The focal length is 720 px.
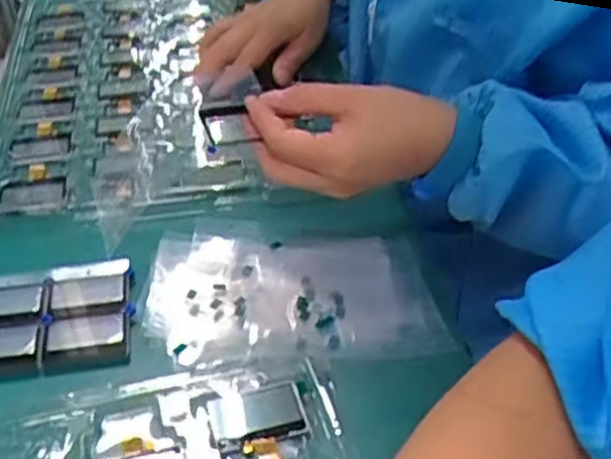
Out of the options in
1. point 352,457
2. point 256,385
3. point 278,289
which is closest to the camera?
point 352,457

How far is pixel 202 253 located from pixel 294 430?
136 mm

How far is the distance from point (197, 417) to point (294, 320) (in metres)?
0.081

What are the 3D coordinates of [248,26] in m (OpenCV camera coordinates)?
(-0.045, -0.161, 0.573)

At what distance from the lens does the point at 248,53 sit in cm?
59.3

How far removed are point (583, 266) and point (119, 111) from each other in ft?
1.268

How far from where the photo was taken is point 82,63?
63.5 centimetres

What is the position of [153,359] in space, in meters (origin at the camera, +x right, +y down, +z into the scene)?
(-0.082, 0.070, 0.389)

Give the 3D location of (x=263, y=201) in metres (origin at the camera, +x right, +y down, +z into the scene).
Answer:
(-0.028, -0.019, 0.489)

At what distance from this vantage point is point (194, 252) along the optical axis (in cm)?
44.6

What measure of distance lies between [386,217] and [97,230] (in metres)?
0.185

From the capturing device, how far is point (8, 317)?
1.343 feet

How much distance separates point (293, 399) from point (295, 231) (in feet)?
0.426

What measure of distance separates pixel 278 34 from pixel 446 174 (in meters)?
0.220

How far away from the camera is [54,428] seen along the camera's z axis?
35.4 centimetres

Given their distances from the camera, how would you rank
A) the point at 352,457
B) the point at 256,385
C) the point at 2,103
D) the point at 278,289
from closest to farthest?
the point at 352,457
the point at 256,385
the point at 278,289
the point at 2,103

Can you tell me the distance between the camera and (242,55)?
0.598 m

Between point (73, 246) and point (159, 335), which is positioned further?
point (73, 246)

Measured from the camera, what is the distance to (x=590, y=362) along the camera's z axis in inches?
11.04

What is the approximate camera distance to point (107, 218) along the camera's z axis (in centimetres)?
46.9

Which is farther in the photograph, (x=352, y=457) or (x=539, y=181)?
(x=539, y=181)

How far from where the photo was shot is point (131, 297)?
16.77 inches

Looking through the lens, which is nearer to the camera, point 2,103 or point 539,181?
point 539,181
